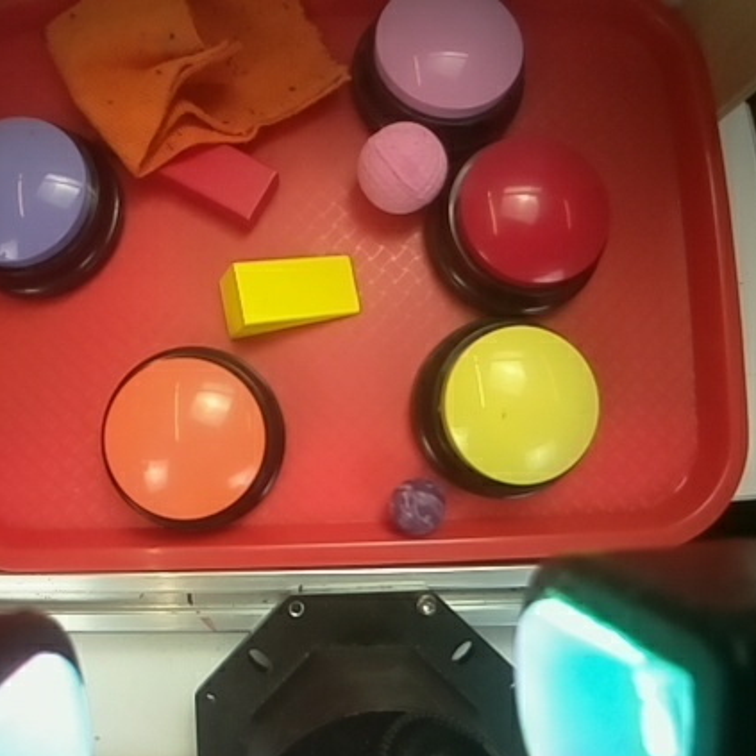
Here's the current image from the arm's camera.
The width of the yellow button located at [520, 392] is 7cm.
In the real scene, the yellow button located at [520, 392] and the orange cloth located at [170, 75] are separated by 21cm, point to point.
